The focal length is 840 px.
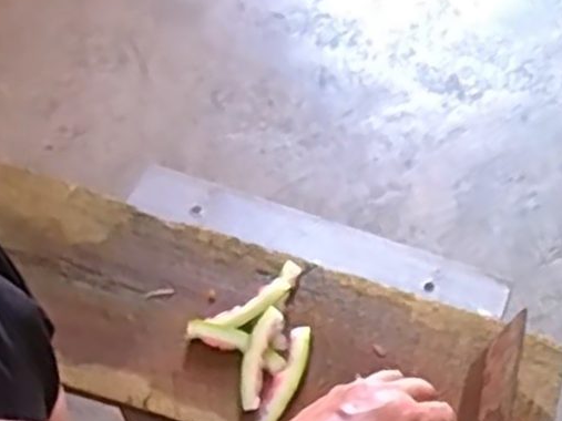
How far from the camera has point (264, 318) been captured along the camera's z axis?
1.928 feet

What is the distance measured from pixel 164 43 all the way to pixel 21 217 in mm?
441

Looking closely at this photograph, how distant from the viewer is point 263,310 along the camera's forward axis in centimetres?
59.1

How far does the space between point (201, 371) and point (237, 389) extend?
29 mm

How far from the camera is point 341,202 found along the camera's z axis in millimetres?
916

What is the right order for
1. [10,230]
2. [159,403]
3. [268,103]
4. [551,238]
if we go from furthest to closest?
1. [268,103]
2. [551,238]
3. [10,230]
4. [159,403]

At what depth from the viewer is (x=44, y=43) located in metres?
1.043

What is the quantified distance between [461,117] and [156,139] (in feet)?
1.141

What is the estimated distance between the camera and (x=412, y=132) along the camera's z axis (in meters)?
0.955

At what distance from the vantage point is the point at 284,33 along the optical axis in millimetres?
1047

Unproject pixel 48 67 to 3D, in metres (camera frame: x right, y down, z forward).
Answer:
(-0.263, -0.164, 1.030)

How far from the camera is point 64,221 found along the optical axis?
66.1 centimetres

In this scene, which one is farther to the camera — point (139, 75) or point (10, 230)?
point (139, 75)

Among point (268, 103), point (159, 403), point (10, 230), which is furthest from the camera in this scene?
point (268, 103)

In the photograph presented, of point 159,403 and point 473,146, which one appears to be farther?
point 473,146

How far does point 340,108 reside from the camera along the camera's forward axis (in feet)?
3.236

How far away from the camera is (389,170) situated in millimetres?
930

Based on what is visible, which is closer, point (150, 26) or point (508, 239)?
point (508, 239)

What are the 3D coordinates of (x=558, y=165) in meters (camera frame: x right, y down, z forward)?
(0.310, -0.051, 0.914)

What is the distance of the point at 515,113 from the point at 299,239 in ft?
1.357

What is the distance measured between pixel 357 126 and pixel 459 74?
0.473 ft

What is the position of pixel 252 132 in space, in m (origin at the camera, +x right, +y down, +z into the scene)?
(-0.030, -0.087, 0.966)

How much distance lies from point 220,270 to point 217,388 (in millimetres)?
93
